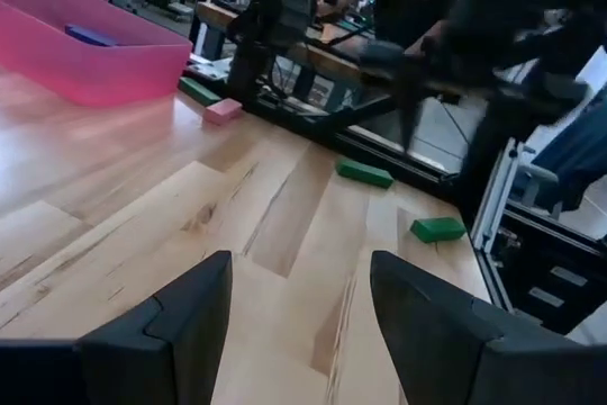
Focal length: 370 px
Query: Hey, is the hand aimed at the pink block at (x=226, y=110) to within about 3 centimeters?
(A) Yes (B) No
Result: B
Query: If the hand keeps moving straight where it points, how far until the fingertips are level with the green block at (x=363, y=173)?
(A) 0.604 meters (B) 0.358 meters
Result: B
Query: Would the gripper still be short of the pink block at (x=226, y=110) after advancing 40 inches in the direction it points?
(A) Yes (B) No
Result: B
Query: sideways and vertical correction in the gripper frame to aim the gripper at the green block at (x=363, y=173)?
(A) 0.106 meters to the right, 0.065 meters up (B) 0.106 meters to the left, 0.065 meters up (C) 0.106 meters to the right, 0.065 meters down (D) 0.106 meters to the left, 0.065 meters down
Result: C
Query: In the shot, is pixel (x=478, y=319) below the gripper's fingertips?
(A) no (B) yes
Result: B
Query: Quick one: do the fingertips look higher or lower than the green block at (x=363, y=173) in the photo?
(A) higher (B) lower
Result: B
